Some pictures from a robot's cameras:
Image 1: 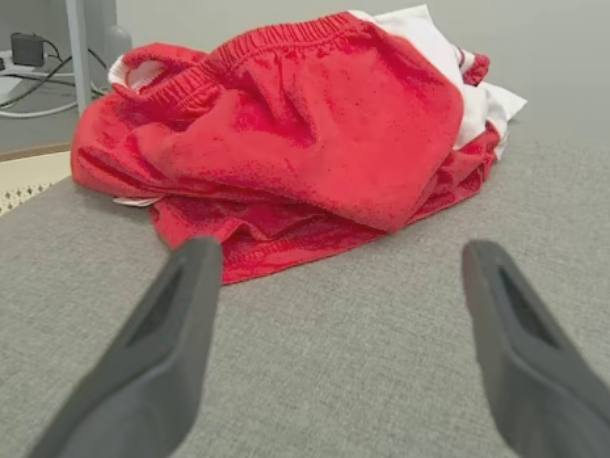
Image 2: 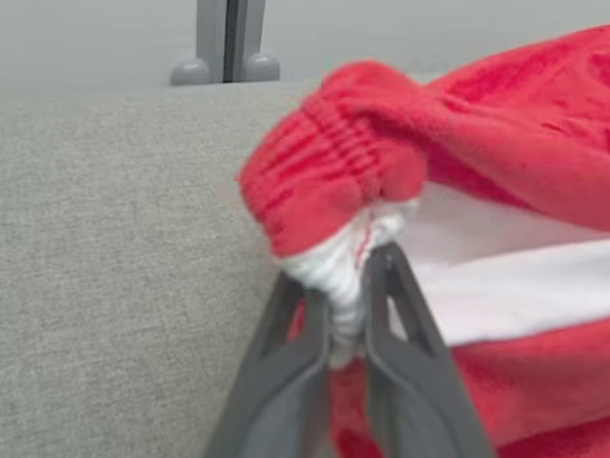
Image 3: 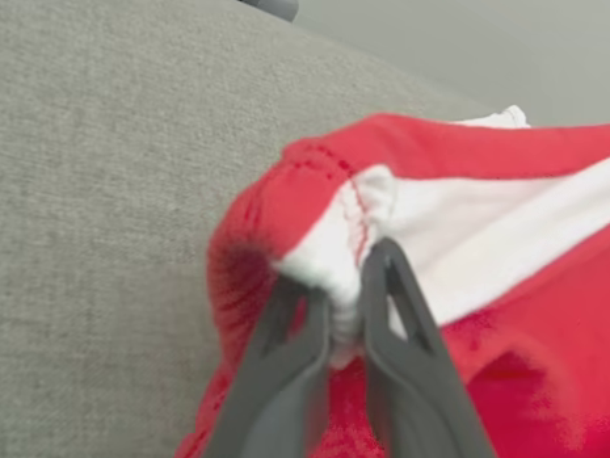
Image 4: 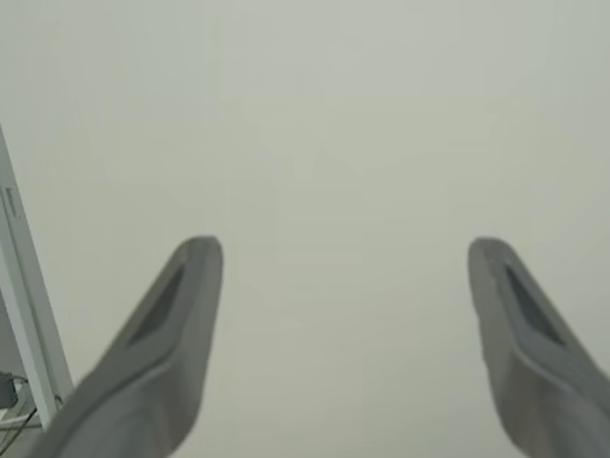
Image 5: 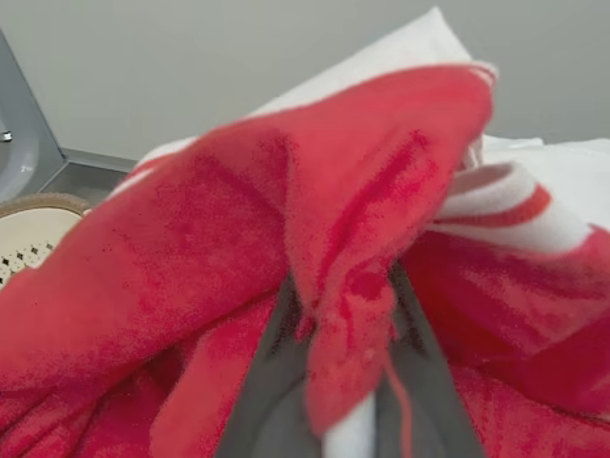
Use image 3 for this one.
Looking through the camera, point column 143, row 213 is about 171 mm away.
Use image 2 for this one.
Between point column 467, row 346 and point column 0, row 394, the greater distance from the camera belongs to point column 0, row 394.
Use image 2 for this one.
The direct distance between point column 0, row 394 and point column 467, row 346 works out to 138 mm.
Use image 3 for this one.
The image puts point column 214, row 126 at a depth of 208 mm.
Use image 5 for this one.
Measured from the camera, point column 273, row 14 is 538 mm away.
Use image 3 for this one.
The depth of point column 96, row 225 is 161 mm.
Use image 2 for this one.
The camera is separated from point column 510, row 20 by 777 mm.
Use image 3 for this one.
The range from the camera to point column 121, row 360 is 142 mm.
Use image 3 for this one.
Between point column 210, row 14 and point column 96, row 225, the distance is 128 mm.
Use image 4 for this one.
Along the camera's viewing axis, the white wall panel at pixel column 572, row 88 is 489 mm out.
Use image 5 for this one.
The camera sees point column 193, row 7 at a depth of 566 mm.
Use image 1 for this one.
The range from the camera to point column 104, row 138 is 345 mm.
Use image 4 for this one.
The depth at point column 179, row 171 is 664 mm.
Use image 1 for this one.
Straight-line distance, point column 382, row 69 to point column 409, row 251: 105 mm.
